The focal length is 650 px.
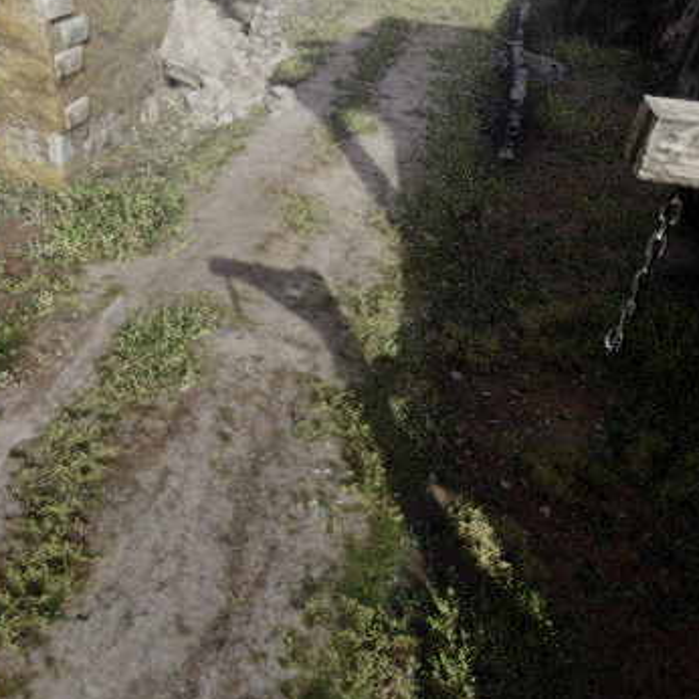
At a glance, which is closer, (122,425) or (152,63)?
(122,425)

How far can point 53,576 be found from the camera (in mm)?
5352

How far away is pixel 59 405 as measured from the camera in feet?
21.3

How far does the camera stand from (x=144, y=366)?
7.01 m

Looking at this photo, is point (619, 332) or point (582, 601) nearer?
point (619, 332)

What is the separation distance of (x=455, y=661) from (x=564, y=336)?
4529 millimetres

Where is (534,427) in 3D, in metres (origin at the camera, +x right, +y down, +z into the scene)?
(1.93, 0.76, 7.54)

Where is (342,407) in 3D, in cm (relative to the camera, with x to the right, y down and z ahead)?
(-12, 56, 715)

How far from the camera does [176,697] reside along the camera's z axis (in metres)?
4.89

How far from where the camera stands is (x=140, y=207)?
8.82 metres

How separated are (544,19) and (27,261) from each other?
1732 centimetres

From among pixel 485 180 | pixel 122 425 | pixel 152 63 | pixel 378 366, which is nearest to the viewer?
pixel 122 425

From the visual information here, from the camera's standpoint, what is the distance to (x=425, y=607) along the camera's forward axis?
564 cm

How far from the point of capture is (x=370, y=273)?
8942 mm

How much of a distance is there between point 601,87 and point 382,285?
33.5ft

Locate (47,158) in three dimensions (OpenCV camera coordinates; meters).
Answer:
(-4.84, -3.04, 9.47)

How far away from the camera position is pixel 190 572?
556cm

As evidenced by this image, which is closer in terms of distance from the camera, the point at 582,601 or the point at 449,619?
the point at 449,619

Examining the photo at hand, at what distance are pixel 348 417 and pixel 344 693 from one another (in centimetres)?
256

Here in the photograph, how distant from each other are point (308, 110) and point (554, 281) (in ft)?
20.5

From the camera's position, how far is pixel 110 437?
21.0 feet

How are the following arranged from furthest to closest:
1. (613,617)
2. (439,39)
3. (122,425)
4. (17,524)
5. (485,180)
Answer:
(439,39) > (485,180) > (122,425) > (613,617) > (17,524)

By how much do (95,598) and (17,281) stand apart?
4.64m
